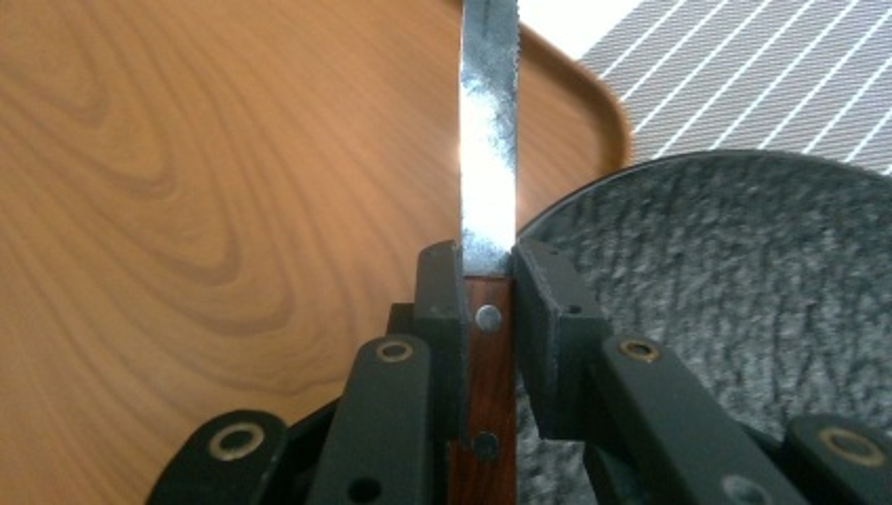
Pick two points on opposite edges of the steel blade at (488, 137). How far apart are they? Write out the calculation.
Physical size ≈ 1.2 cm
Edges: (462, 137), (517, 138)
Size in the image = √((517 - 462)² + (138 - 137)²) = 55 px
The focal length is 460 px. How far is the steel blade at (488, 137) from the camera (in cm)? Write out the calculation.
Distance = focal length · physical size / size in the image = 460 · 1.2 / 55 = 10.0 cm
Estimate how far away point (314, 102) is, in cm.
18.5
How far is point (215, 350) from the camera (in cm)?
15.9
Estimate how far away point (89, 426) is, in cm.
15.4
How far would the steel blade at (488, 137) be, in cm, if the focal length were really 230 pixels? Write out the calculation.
Distance = focal length · physical size / size in the image = 230 · 1.2 / 55 = 5.0 cm
